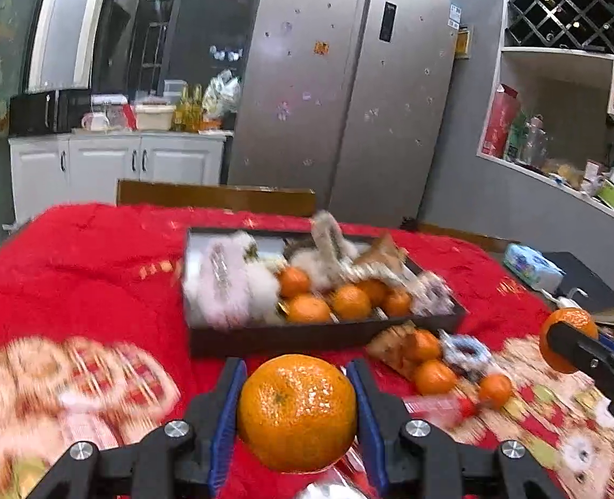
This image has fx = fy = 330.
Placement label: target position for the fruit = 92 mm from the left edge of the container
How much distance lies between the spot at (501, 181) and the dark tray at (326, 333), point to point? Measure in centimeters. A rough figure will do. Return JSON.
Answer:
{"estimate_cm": 116}
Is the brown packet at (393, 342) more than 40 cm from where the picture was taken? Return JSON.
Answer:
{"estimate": false}
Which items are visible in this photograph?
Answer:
Orange citrus fruits, a dark-edged container with plush items, a red patterned tablecloth, a grey refrigerator, white cabinets and shelves are visible.
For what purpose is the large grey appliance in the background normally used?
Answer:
Keeping food cold
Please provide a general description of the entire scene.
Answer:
A gripper with blue fingers holds an orange citrus fruit above a table covered with a red patterned cloth. Behind it, a dark-edged container holds plush items and more orange fruit, with further fruit lying beside it. A large grey refrigerator, white cabinets and open shelves stand in the background.
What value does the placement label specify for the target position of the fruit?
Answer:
92 mm
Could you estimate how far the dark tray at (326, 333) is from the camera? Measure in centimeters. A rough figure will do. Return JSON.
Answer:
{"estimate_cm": 30}
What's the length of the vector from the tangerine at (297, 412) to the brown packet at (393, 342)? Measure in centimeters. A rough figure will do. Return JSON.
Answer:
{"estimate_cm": 23}
